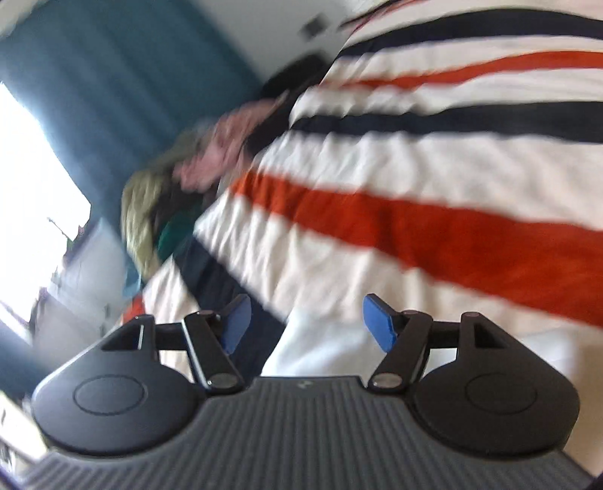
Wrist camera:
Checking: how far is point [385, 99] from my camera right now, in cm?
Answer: ~49.6 cm
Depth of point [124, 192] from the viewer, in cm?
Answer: ~126.8 cm
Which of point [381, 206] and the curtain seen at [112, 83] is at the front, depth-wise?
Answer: Point [381, 206]
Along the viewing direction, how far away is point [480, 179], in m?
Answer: ~0.249 m
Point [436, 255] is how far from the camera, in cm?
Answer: ~23.7 cm
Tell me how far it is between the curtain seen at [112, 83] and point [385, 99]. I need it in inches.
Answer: ~63.3 in
